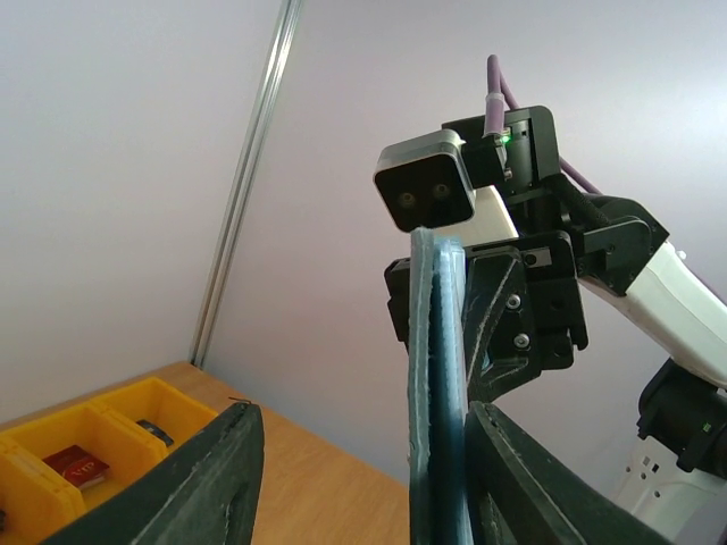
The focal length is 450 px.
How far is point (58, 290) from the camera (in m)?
0.651
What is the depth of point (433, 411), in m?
0.095
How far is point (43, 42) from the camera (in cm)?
51.8
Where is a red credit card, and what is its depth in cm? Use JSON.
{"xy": [76, 464], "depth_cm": 58.9}
